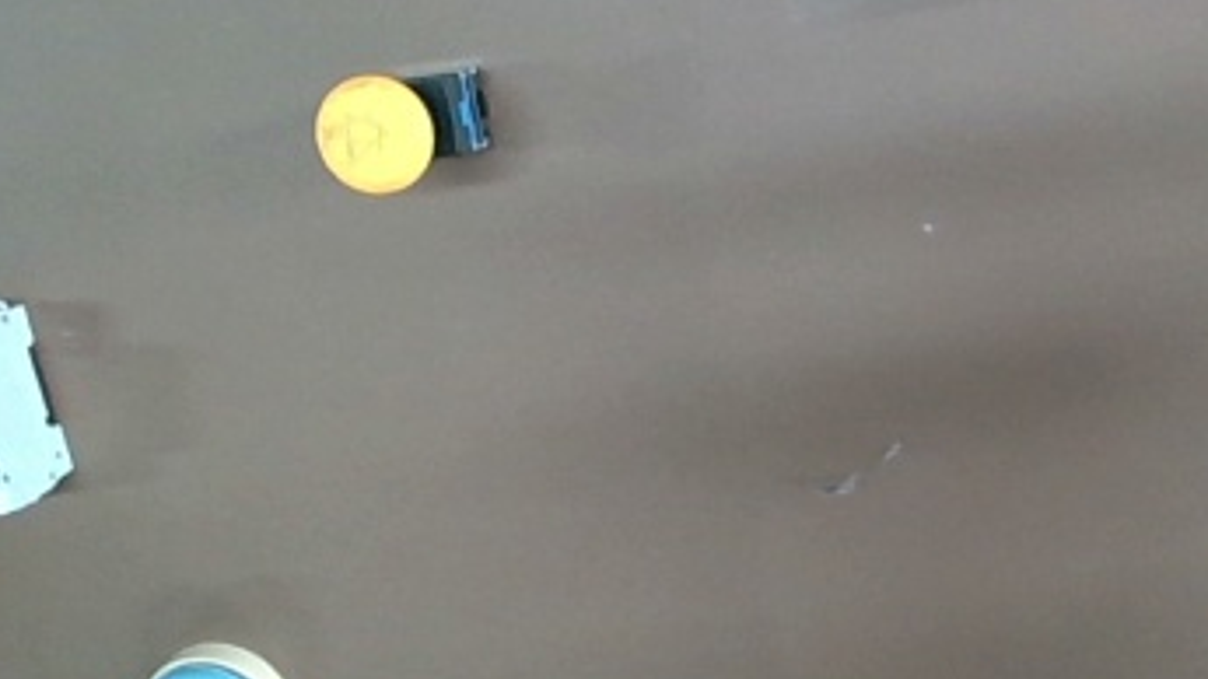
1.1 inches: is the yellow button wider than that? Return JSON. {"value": true}
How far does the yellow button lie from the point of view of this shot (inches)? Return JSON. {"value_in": 18}
